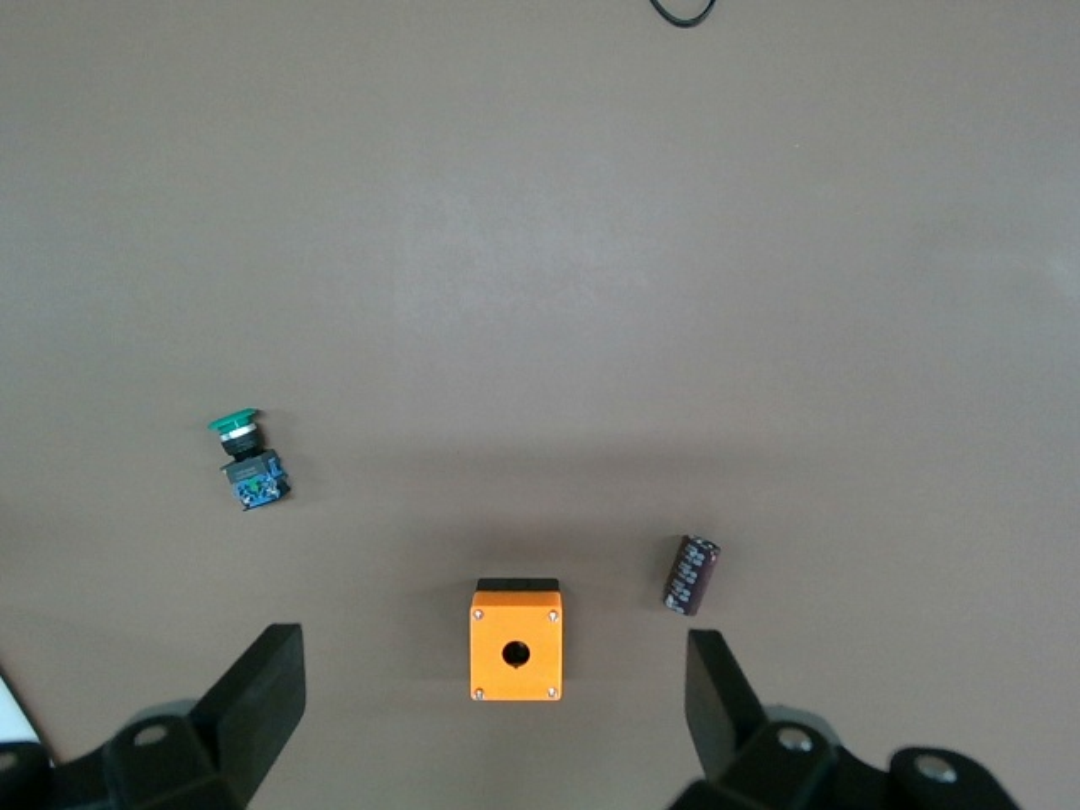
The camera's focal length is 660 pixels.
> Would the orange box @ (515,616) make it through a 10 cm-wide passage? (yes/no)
Yes.
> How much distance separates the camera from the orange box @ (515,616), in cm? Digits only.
51.2
